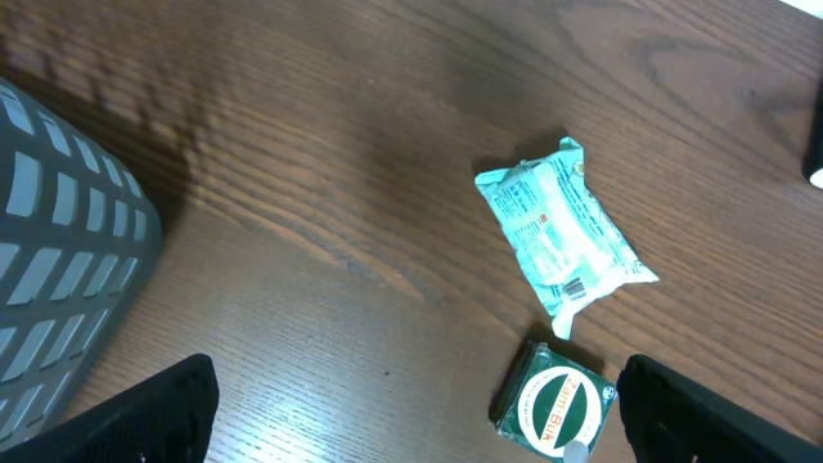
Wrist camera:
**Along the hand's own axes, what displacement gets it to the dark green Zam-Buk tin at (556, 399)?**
9.2cm right, 14.3cm down, 12.3cm forward.

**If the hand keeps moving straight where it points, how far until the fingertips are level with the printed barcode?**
15.7cm.

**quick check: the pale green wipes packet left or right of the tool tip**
Right.

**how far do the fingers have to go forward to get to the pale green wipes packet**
16.5cm.

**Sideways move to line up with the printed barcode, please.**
10.5cm right.

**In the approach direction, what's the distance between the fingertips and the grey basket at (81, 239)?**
8.9cm.

